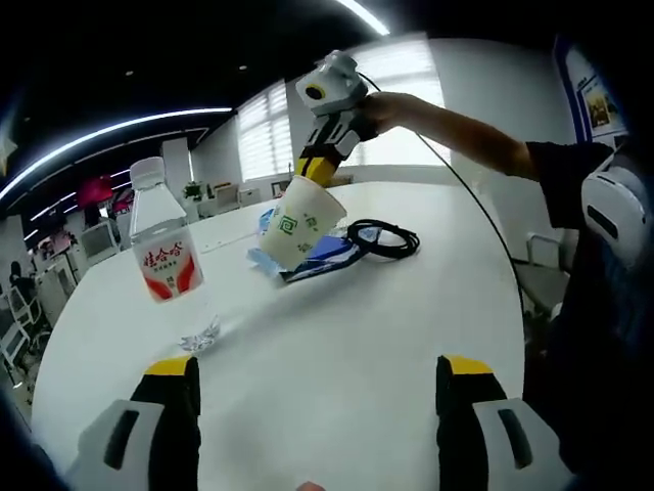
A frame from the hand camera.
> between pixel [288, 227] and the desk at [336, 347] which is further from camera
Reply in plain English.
Between the desk at [336, 347] and pixel [288, 227], the one that lies farther from the camera is pixel [288, 227].
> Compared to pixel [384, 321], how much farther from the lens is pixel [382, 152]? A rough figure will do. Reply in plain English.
Along the optical axis, pixel [382, 152] is offset behind pixel [384, 321] by 2081mm.
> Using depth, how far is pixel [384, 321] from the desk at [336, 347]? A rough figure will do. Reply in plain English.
In the real scene, pixel [384, 321] and the desk at [336, 347] are separated by 54mm, point to point.
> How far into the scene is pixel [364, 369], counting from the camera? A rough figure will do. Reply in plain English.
The depth of pixel [364, 369] is 146mm.
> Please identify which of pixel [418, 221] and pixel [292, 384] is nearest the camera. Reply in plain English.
Comparing pixel [418, 221] with pixel [292, 384], the nearer to the camera is pixel [292, 384].
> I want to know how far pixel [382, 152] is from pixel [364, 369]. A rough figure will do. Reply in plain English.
As the crow flies, pixel [382, 152] to pixel [364, 369] is 2597mm.
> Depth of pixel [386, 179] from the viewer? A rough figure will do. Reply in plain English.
Relative to the camera, pixel [386, 179] sits at a depth of 2360mm.
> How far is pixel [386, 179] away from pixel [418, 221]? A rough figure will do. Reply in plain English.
A string stretched from pixel [386, 179] to pixel [418, 221] would measure 2100mm.
